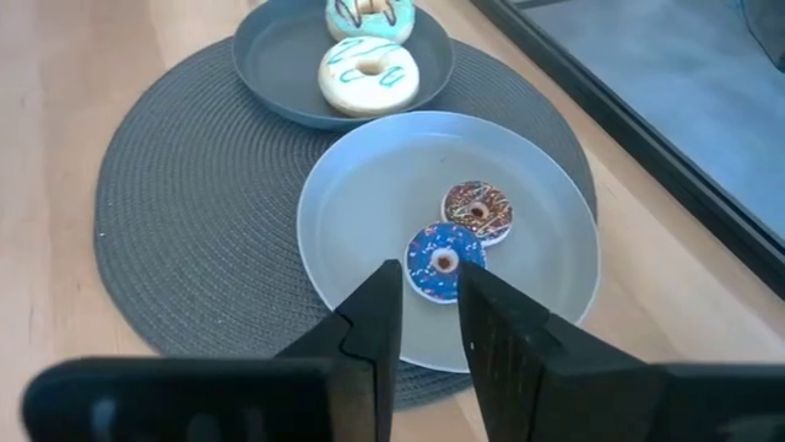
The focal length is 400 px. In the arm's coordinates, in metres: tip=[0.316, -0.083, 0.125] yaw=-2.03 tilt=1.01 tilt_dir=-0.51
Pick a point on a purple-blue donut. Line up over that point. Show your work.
Purple-blue donut: at (443, 259)
Where the gripper would land: (394, 402)
Gap right in the image ≈ 0.028 m
Gap up in the image ≈ 0.075 m
Image right, in the arm's axes = (cos(yaw), sin(yaw)) = (cos(-2.03), sin(-2.03)) = (-0.443, -0.896)
Image up, in the arm's axes = (-sin(yaw), cos(yaw)) = (0.896, -0.443)
Move = gap right × image right + gap up × image up = 0.028 × (-0.443, -0.896) + 0.075 × (0.896, -0.443) = (0.055, -0.058) m
Goal = tip + move = (0.316, -0.083) + (0.055, -0.058) = (0.371, -0.141) m
Length of the move = √(0.055² + (-0.058)²) = 0.080 m
Lined up to begin with (within 0.02 m)? 0.080 ≥ 0.02, so no
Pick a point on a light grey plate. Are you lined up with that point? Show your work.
Light grey plate: at (553, 257)
Where the gripper would land: (394, 402)
Gap right in the image ≈ 0.106 m
Gap up in the image ≈ 0.090 m
Image right, in the arm's axes = (cos(yaw), sin(yaw)) = (cos(-2.03), sin(-2.03)) = (-0.443, -0.896)
Image up, in the arm's axes = (-sin(yaw), cos(yaw)) = (0.896, -0.443)
Move = gap right × image right + gap up × image up = 0.106 × (-0.443, -0.896) + 0.090 × (0.896, -0.443) = (0.034, -0.135) m
Goal = tip + move = (0.316, -0.083) + (0.034, -0.135) = (0.350, -0.218) m
Length of the move = √(0.034² + (-0.135)²) = 0.139 m
Lined up (within 0.02 m)? 0.139 ≥ 0.02, so no
